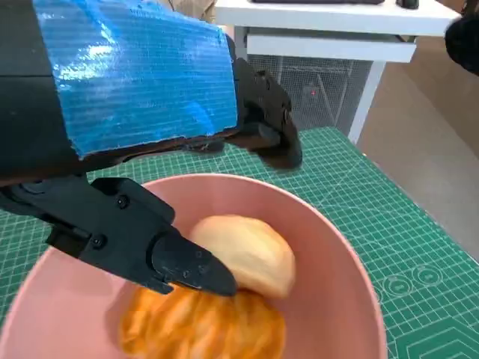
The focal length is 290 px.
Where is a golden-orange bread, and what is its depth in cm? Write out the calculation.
Position in the image: (187, 323)
Opposite edges: (122, 322), (284, 322)
Apparent size = 284 - 122 = 162 px
Actual size ≈ 10.5 cm
Depth = focal length × actual size / apparent size = 290 × 10.5 / 162 = 18.8 cm
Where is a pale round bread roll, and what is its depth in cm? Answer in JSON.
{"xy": [257, 254], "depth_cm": 19.8}
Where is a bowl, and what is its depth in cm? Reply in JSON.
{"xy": [69, 306], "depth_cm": 17.7}
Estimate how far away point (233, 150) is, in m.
0.413
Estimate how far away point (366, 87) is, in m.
1.179
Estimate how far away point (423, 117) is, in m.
1.784
